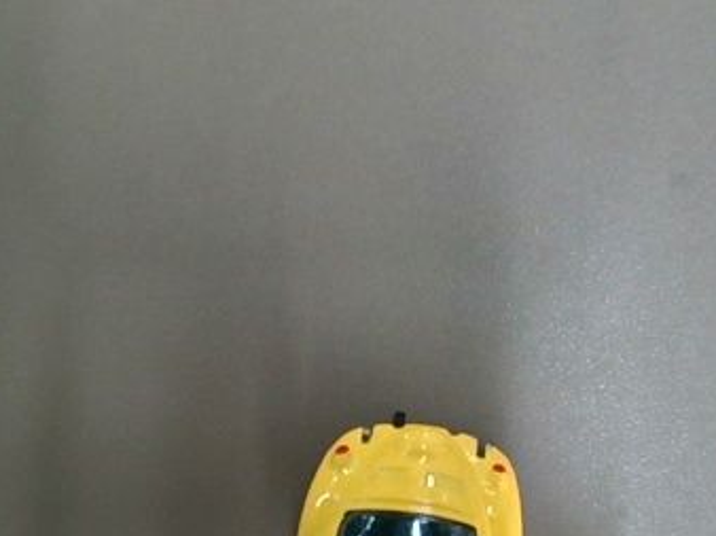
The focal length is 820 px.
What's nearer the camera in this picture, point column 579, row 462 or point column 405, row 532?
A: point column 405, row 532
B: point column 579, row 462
A
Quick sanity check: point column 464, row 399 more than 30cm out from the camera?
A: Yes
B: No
B
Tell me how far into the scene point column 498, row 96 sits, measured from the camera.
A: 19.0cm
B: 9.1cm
A
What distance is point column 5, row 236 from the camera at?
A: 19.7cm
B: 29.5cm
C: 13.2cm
A
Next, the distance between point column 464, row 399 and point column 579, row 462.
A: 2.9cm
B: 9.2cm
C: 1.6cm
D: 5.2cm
A
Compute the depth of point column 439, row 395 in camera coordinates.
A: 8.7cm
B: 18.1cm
B
